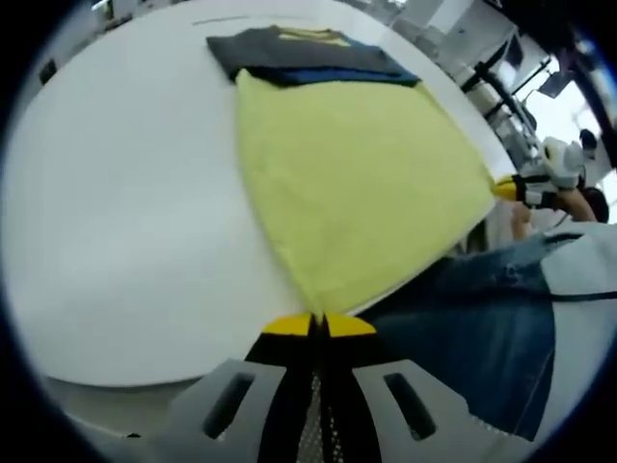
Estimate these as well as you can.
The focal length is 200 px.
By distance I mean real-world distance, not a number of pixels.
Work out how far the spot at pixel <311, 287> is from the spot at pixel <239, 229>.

Roughly 5.9 centimeters in a straight line.

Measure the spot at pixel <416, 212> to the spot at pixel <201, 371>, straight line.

Looks like 20.8 centimeters.

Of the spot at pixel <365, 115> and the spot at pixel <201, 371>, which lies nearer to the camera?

It's the spot at pixel <201, 371>.

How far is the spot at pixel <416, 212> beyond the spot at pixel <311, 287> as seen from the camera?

Estimated 4.7 centimeters.

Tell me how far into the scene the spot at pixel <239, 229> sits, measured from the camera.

Its depth is about 12.3 centimeters.

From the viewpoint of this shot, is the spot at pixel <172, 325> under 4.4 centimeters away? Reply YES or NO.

NO

